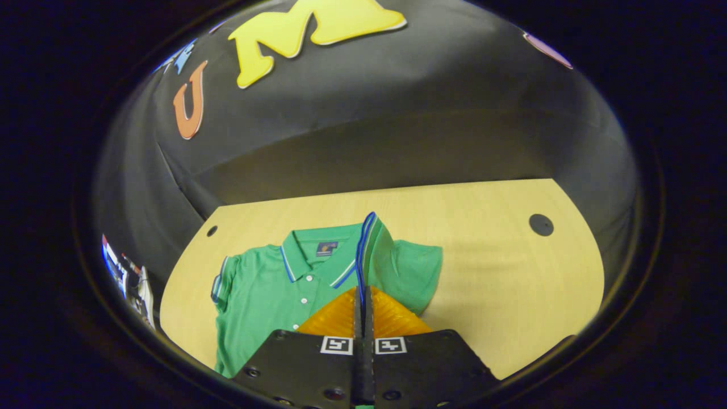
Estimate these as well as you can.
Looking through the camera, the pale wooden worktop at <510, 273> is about 17 cm away.
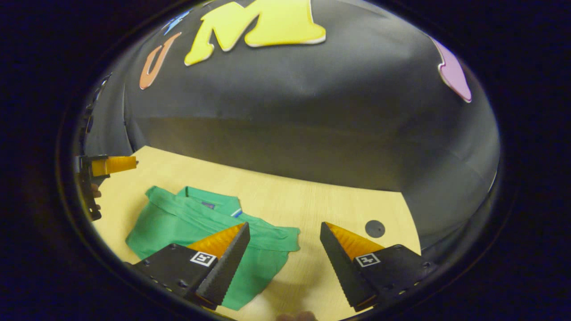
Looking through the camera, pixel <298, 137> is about 27 cm away.
